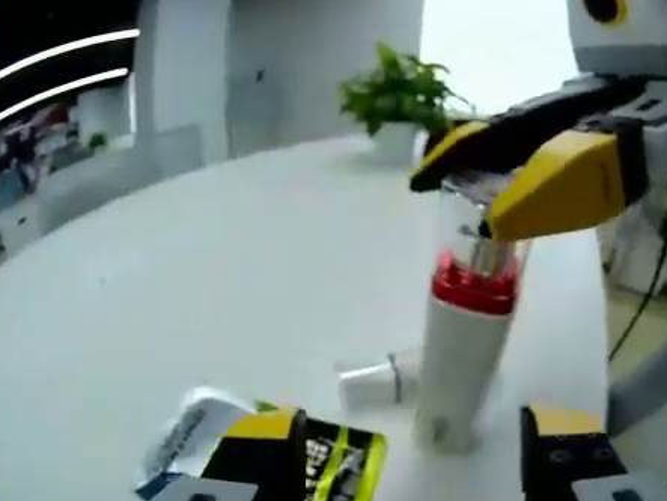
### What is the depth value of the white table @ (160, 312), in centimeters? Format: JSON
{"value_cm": 32.2}

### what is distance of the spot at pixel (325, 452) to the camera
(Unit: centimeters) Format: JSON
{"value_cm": 17.4}

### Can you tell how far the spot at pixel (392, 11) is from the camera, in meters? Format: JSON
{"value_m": 1.896}

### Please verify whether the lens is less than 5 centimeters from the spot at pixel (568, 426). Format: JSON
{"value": false}

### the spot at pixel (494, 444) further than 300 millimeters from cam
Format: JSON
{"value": false}

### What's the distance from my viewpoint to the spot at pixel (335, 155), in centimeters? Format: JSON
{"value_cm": 108.2}

